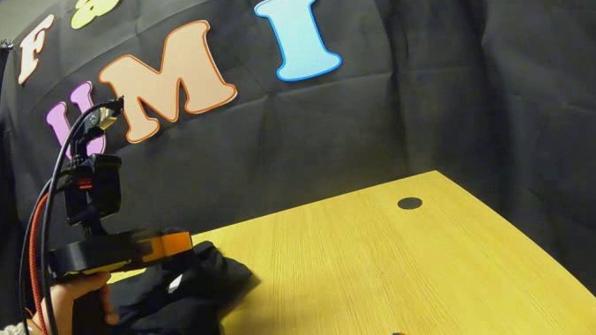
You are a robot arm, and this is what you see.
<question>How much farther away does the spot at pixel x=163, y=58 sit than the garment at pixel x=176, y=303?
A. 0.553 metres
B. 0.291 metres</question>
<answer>B</answer>
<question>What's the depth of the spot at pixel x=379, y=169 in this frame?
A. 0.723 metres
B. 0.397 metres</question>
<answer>A</answer>
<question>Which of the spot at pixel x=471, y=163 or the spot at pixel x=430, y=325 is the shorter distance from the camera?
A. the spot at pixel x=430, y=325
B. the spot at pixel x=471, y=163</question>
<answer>A</answer>
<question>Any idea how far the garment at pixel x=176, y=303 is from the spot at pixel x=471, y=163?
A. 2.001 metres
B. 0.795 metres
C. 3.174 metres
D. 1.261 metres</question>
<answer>B</answer>
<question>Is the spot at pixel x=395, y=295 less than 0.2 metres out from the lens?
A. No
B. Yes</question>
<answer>A</answer>
